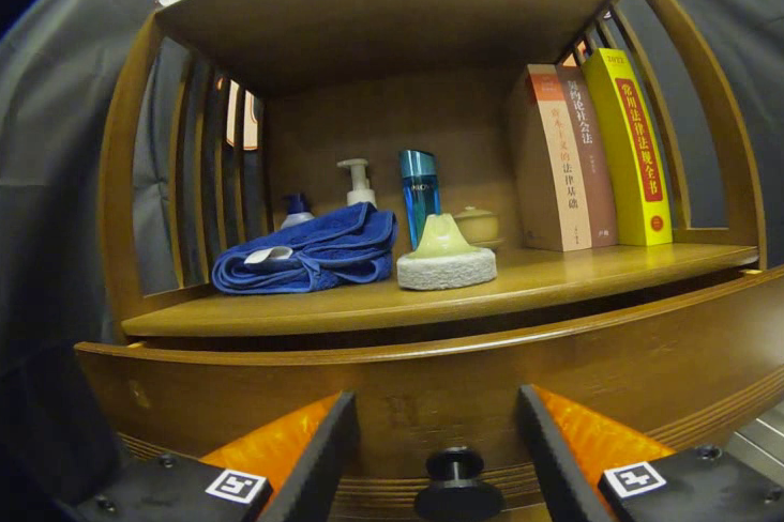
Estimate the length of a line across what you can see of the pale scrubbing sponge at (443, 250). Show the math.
Physical size ≈ 6.4 cm
Opposite edges: (402, 255), (481, 247)
Size in the image = √((481 − 402)² + (255 − 247)²) = 79 px
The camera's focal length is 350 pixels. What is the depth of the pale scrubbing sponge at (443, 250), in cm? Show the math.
Depth = focal length × physical size ÷ size in the image = 350 × 6.4 ÷ 79 = 28.4 cm
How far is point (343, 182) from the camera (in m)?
0.603
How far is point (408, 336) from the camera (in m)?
0.225
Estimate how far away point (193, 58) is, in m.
0.332
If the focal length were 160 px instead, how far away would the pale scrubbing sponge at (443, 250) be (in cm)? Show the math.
Depth = focal length × physical size ÷ size in the image = 160 × 6.4 ÷ 79 = 13.0 cm
